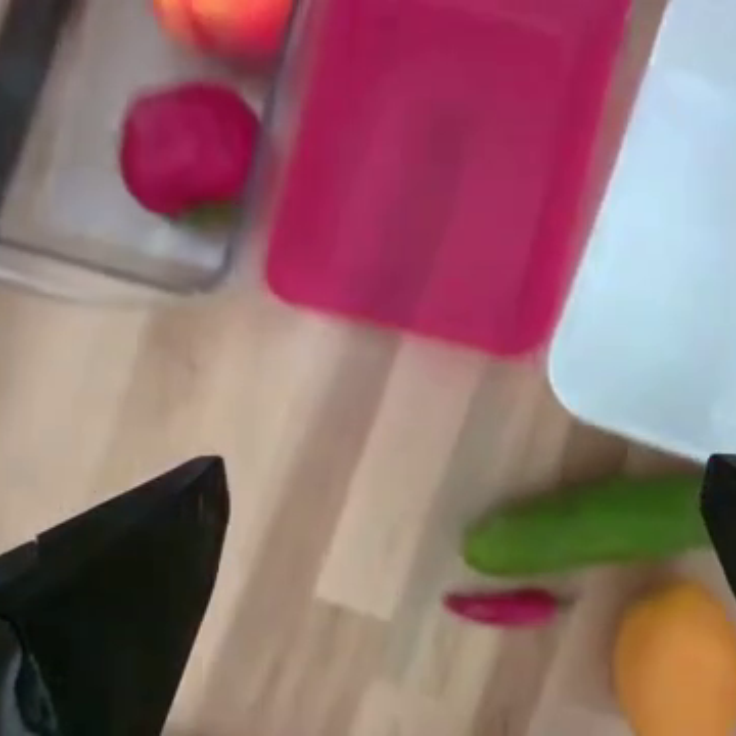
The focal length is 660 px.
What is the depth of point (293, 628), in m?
0.347
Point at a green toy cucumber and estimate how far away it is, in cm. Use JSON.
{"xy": [587, 524], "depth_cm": 30.7}
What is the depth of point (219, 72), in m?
0.347
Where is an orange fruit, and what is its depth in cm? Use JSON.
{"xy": [683, 659], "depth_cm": 29.7}
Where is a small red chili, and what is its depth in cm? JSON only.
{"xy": [501, 606], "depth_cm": 33.5}
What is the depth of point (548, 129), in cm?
34.4
